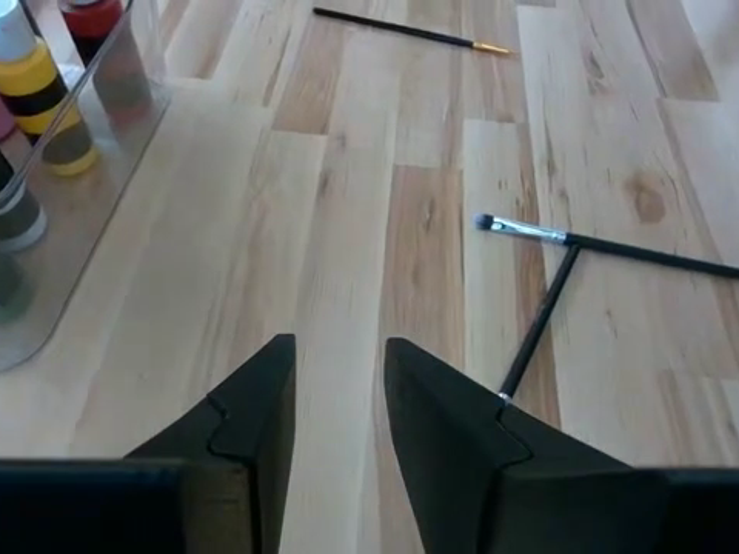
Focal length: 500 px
If the small yellow bottle located at (17, 62) is the target, which direction of camera turn would correct the aim, right or left? Answer in JSON. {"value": "left"}
Slicing the image top to bottom at a point between the small yellow bottle located at (17, 62) and the thin paintbrush located at (374, 23), would the small yellow bottle located at (17, 62) be in the left or right half? Answer in JSON. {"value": "left"}
If someone said the small yellow bottle located at (17, 62) is nearer the camera than the thin paintbrush located at (374, 23), would they be right or wrong? Answer in JSON. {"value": "right"}
Is the gripper's right side, from the camera's view, the side facing the thin paintbrush located at (374, 23)? Answer in JSON. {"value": "yes"}
